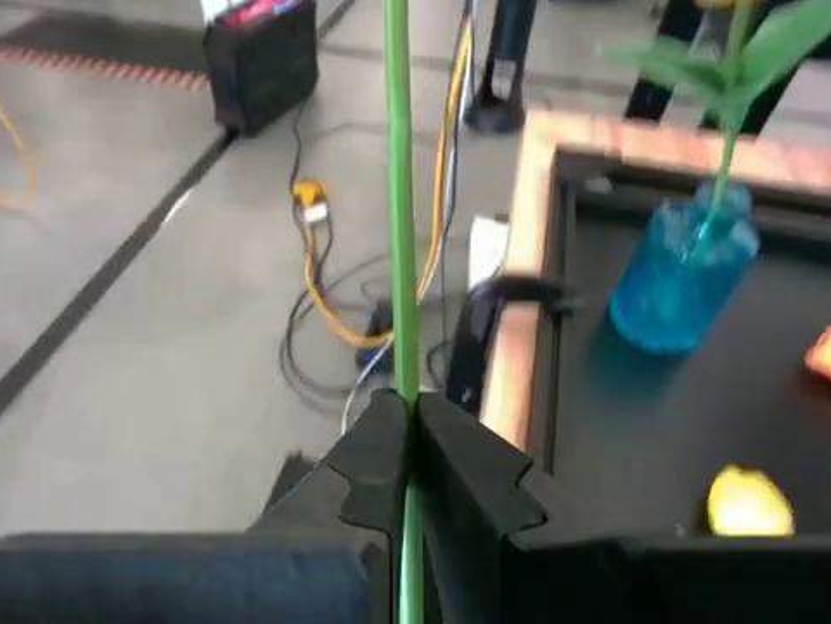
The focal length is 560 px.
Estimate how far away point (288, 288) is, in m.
1.61
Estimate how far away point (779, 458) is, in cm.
33.1
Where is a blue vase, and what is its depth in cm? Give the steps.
Pixel: (698, 248)
Edges: (646, 351), (727, 189)
Size in the image = √((727 − 646)² + (351 − 189)²) = 181 px
True size ≈ 11.5 cm
Distance = focal length × true size / size in the image = 560 × 11.5 / 181 = 35.6 cm
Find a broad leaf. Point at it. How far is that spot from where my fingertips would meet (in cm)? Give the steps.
Where the fingertips would meet: at (412, 415), depth ≈ 11.0 cm
Broad leaf: at (684, 71), depth ≈ 22.3 cm
Ahead = object depth − fingertip depth = 22.3 − 11.0 = 11.3 cm
Right of the fingertips ≈ 12.0 cm
Down from the fingertips ≈ -11.7 cm
Distance = √(ahead² + right² + down²) = √(11.3² + 12.0² + (-11.7)²) = 20.2 cm
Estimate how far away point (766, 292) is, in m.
0.42
